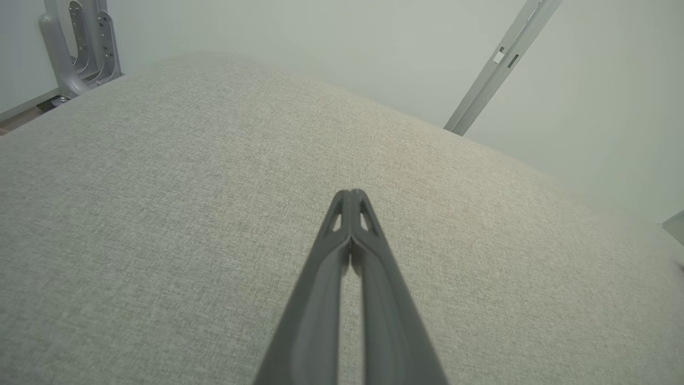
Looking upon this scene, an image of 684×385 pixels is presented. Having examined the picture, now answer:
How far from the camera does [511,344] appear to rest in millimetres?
188

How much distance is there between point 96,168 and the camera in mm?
183

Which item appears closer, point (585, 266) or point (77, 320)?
point (77, 320)

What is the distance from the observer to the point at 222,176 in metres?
0.209

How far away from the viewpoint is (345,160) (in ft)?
0.900

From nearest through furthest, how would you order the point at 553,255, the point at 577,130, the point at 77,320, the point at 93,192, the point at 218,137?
the point at 77,320, the point at 93,192, the point at 218,137, the point at 553,255, the point at 577,130

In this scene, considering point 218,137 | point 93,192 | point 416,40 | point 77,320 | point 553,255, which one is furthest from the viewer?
point 416,40

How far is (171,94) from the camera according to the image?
276mm

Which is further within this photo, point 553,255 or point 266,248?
point 553,255

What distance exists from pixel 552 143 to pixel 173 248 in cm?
97.6

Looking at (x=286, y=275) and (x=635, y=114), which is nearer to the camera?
(x=286, y=275)

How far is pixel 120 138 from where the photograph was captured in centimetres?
21.0

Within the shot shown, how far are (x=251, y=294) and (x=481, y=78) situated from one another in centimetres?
75.1

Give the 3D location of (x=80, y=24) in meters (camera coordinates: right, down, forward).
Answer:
(-0.680, -0.404, 0.623)

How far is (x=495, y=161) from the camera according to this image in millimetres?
412

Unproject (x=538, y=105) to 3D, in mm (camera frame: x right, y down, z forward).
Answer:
(543, -211, 710)

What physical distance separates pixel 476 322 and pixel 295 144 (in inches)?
8.74

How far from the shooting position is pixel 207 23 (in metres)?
0.650

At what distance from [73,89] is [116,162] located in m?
0.663

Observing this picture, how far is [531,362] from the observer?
183mm

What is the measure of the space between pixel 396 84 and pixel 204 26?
52.4 centimetres

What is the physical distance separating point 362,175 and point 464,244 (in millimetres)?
116

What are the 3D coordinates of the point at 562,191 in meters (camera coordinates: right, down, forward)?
(0.361, 0.016, 0.419)
